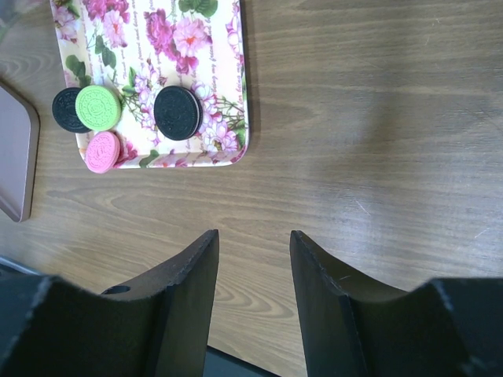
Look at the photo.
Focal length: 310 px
If the arm was aimed at the green round cookie near (97, 105) but stopped at the black cookie near (177, 107), on which side of its target did it miss, left or right?
Right
If the camera pans right, does the pink cookie near (102, 153) leave the frame later or earlier than whatever is at the centre right now?
Earlier
Would light from a torch held at the green round cookie near (97, 105) have to travel right or left across the picture to reach the black cookie near (177, 107)?
Right
